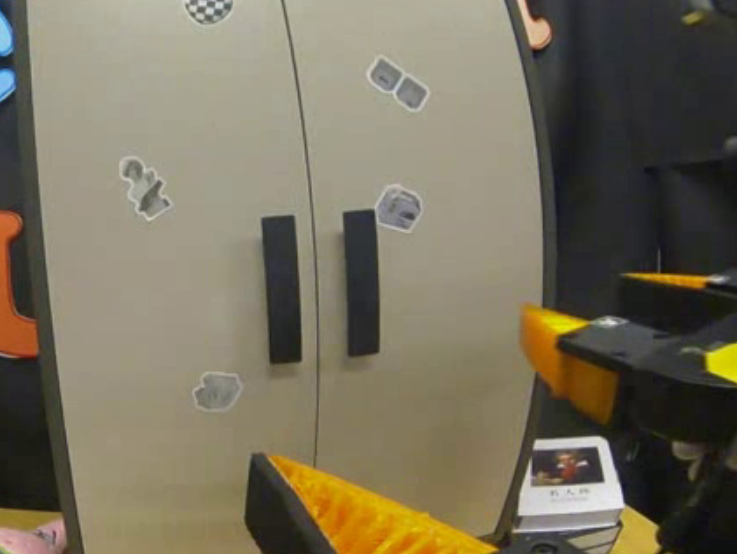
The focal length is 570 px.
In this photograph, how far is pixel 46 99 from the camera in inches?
15.81

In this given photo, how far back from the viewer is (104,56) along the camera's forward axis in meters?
0.42

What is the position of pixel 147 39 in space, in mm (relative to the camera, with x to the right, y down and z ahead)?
(-180, -242, 429)

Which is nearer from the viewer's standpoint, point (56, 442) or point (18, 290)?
point (56, 442)

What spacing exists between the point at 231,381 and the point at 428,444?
0.801ft

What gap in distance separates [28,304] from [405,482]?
66.9cm

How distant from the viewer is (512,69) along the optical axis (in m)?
0.55

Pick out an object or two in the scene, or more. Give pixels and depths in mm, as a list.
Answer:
- shut shoe cabinet [287, 113]: 483 mm
- beige shoe cabinet [280, 218]: 477 mm

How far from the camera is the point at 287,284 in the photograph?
19.26 inches

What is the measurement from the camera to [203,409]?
501mm

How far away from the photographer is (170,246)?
18.17 inches

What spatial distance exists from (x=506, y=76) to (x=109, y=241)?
0.44 meters

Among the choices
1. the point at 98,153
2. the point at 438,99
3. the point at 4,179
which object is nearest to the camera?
the point at 98,153

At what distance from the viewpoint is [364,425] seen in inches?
22.30

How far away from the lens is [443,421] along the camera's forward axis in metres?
0.60

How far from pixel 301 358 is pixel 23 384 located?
607 mm

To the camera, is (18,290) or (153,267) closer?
(153,267)

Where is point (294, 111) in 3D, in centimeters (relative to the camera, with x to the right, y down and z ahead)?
(-6.0, -16.8, 48.5)
